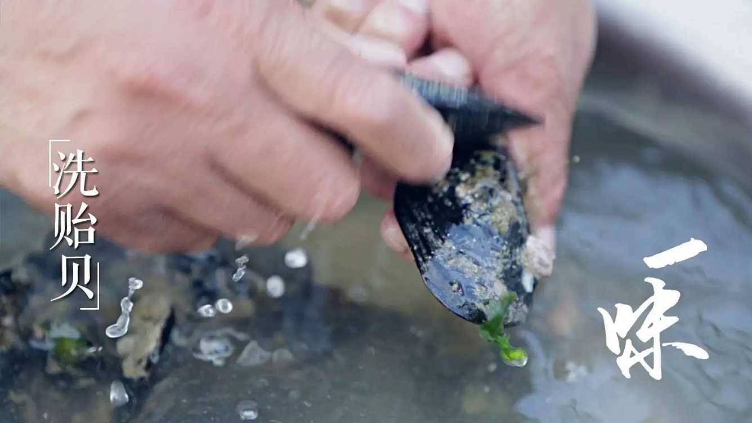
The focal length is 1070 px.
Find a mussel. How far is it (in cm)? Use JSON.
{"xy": [471, 210], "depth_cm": 36.8}
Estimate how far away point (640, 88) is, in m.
0.545
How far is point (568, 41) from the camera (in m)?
0.443
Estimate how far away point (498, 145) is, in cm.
38.5
